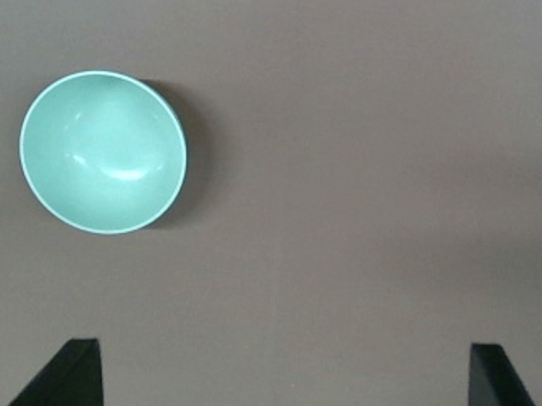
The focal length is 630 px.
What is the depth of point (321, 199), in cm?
56.3
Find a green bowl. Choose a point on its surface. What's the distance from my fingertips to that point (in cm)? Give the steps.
Where the fingertips would meet: pixel (291, 356), depth ≈ 16.4 cm
Green bowl: pixel (104, 151), depth ≈ 55.1 cm
Ahead = object depth − fingertip depth = 55.1 − 16.4 = 38.7 cm
Right of the fingertips ≈ -19.0 cm
Down from the fingertips ≈ -4.0 cm
Total distance = √(ahead² + right² + down²) = √(38.7² + (-19.0)² + (-4.0)²) = 43.3 cm
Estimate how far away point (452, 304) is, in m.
0.580
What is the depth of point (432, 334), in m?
0.586
